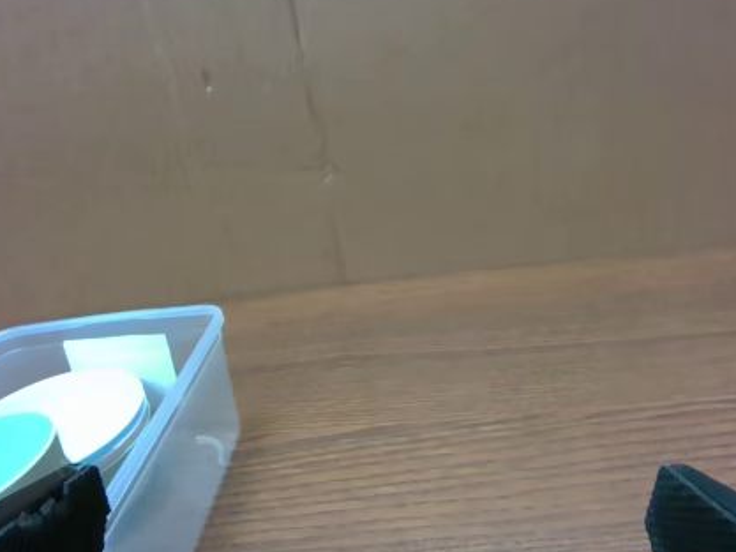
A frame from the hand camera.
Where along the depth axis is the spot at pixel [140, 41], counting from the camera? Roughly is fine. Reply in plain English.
The spot at pixel [140, 41] has a depth from the camera of 563 mm.
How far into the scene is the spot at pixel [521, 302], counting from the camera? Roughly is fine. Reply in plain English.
In this image, the depth of the spot at pixel [521, 302] is roughly 552 mm.
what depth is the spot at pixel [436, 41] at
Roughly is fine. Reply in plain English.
The scene depth at the spot at pixel [436, 41] is 540 mm.
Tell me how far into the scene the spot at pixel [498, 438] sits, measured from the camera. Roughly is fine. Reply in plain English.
From the viewpoint of this photo, the spot at pixel [498, 438] is 382 mm away.
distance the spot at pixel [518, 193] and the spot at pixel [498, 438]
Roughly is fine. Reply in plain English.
The spot at pixel [518, 193] and the spot at pixel [498, 438] are 293 mm apart.
